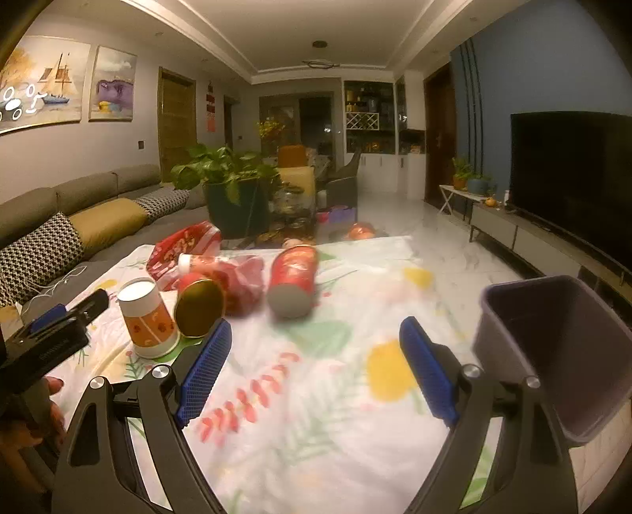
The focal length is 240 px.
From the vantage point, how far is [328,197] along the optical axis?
1.968m

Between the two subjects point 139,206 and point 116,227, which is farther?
point 139,206

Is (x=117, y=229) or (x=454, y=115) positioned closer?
(x=117, y=229)

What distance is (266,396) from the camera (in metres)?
0.186

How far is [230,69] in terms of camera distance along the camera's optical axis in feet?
9.344

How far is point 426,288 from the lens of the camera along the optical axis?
1.041ft

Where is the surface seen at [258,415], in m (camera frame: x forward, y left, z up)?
(0.168, 0.046, -0.128)

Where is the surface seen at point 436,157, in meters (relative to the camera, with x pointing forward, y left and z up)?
(3.281, -1.941, 1.637)

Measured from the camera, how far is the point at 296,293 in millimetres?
268

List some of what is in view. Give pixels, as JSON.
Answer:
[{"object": "bin", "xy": [552, 356]}]

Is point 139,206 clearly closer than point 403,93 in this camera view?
Yes

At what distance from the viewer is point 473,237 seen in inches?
79.22

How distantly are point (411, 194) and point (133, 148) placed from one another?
410.3 centimetres

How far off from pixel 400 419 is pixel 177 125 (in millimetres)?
3490

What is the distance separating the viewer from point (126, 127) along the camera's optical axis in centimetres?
154.2

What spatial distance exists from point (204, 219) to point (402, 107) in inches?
157.22

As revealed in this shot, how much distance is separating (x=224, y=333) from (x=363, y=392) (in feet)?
0.436

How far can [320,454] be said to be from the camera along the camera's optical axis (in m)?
0.125
